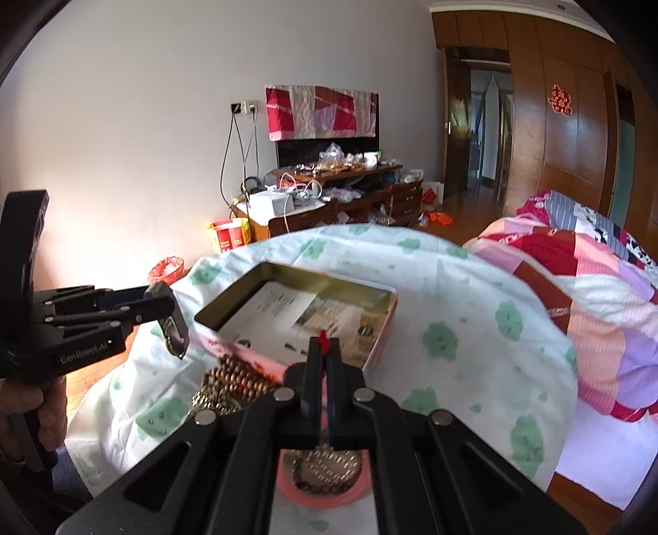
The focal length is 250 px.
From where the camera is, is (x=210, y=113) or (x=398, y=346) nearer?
(x=398, y=346)

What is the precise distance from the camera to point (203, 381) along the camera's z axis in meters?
0.227

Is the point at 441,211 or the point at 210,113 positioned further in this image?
the point at 441,211

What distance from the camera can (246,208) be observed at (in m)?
1.377

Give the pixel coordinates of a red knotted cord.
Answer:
[323, 340]

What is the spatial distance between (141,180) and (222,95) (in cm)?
68.4

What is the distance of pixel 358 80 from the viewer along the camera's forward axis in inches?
60.34

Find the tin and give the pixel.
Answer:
[382, 325]

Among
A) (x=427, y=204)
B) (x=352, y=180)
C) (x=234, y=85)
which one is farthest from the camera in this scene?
(x=427, y=204)

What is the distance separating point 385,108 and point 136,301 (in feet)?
7.729

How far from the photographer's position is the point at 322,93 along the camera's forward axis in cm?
128.5

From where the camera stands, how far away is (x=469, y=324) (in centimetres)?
28.2

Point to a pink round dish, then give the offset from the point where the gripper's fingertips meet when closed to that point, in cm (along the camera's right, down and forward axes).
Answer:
(320, 486), offset (-0.2, 11.7, 1.2)

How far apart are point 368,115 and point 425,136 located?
108.5cm

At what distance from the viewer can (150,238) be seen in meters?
1.248

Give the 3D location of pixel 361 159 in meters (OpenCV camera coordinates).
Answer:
(0.260, -0.786, 1.489)

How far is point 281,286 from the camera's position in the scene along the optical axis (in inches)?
14.59

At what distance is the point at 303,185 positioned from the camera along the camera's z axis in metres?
1.359

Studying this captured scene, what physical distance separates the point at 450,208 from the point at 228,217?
92.98 inches

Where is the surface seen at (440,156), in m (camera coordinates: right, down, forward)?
(1.451, -1.508, 2.562)
